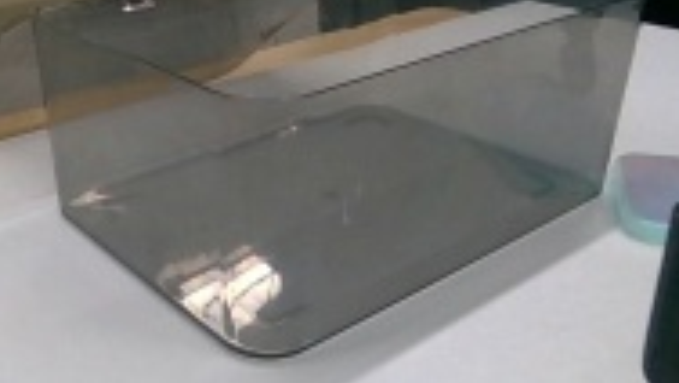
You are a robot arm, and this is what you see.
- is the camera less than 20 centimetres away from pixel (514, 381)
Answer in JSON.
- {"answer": false}
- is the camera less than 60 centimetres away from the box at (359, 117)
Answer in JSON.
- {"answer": true}
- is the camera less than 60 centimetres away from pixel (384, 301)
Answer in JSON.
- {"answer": true}
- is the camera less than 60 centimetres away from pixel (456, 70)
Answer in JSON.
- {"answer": true}
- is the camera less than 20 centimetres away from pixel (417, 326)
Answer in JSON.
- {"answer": false}
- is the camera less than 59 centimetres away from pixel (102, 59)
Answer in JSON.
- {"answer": true}
